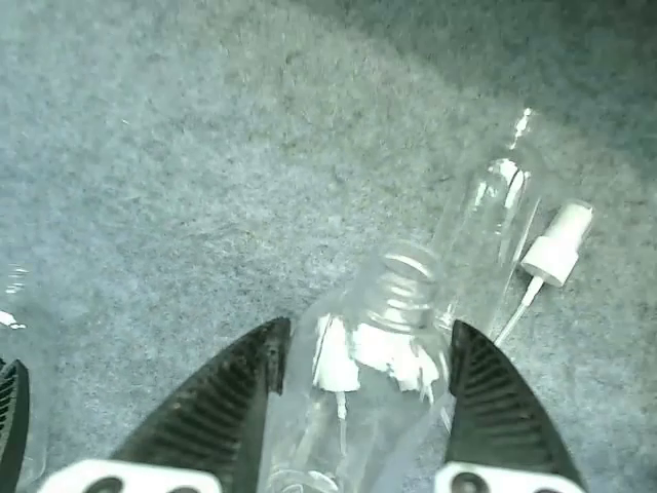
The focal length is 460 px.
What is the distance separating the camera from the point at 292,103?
25.3cm

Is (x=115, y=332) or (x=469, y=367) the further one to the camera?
(x=115, y=332)

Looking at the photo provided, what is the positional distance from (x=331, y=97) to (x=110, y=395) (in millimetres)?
204

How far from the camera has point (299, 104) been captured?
0.829ft

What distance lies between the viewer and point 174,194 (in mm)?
256

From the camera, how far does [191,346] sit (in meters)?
0.256

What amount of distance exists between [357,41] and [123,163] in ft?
0.474

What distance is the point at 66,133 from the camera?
0.258 metres

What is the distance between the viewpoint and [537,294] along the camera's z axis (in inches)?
9.77

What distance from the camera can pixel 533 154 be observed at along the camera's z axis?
0.248 m

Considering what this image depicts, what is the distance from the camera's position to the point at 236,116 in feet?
0.833

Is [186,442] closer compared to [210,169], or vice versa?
[186,442]

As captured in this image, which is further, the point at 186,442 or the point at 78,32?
the point at 78,32

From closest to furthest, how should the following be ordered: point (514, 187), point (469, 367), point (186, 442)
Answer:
point (186, 442) < point (469, 367) < point (514, 187)

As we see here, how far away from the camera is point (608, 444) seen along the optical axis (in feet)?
0.808

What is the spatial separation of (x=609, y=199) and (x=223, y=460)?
241 mm

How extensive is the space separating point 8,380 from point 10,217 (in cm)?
10.4

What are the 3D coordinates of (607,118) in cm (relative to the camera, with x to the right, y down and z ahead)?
(14.1, -6.8, 24.6)

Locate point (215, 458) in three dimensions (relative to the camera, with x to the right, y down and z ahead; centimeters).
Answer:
(-2.2, 3.7, 8.1)

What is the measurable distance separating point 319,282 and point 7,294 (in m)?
0.176

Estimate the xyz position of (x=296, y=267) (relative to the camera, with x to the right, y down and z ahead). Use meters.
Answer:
(-0.024, 0.011, 0.253)

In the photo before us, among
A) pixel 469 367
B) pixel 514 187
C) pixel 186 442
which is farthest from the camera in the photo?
pixel 514 187

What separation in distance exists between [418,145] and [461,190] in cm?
3.4
